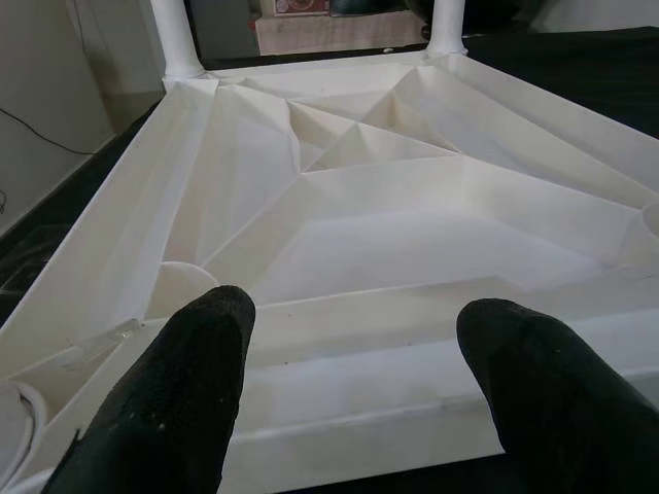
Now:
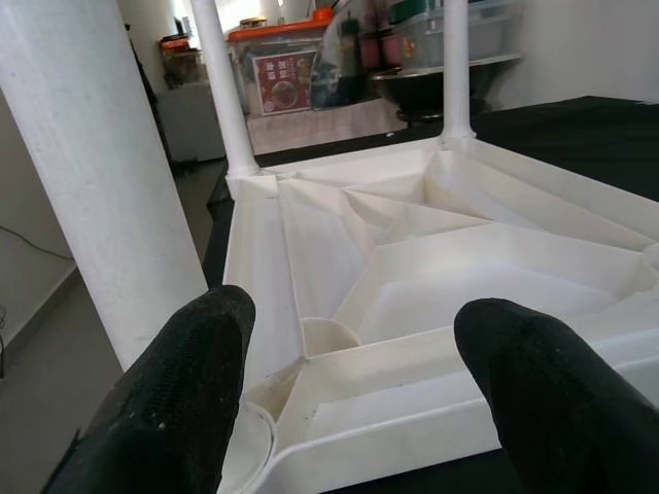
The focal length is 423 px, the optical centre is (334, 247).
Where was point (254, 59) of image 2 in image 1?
out of view
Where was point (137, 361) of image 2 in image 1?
on the gripper
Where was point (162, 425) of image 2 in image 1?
on the gripper
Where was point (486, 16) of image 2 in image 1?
out of view
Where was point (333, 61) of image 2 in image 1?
out of view
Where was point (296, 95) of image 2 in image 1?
out of view
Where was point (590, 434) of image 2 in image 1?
on the gripper
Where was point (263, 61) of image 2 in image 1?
out of view
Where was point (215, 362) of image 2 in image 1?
on the gripper
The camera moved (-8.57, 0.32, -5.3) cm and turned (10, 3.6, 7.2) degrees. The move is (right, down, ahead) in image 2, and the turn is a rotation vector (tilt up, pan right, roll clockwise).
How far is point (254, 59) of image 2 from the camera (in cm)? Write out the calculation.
In image 1: out of view, so can't triangulate
Depth ≈ 120.6 cm
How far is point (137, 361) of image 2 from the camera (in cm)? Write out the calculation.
In image 1: it moves with the camera, so can't triangulate
Depth ≈ 7.1 cm
